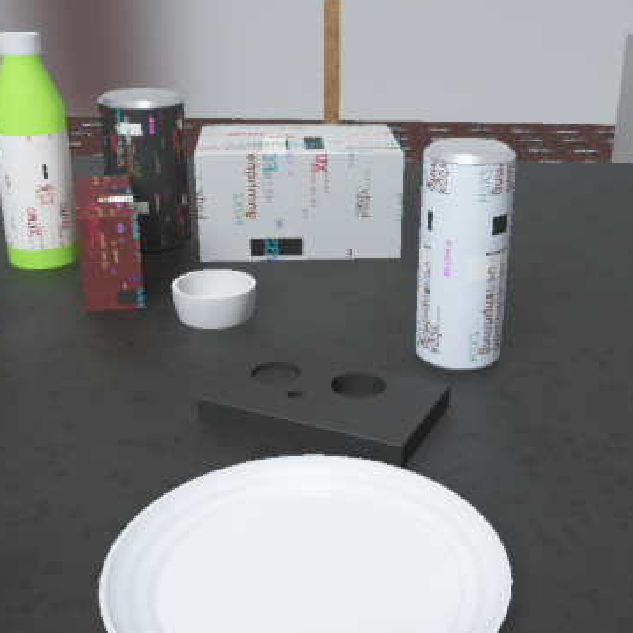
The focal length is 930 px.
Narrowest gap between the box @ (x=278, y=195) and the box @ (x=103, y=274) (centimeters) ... 4.9
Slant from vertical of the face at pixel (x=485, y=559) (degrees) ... 63
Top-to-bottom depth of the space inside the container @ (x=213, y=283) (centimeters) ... 1.7
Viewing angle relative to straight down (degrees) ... 67
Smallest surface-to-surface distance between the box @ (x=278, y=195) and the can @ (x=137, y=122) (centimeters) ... 1.0
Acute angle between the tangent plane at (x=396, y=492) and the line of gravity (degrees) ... 65
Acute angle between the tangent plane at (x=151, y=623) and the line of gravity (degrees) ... 69
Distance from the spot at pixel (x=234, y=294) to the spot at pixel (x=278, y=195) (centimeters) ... 13.5
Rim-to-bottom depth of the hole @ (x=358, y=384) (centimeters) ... 1.1
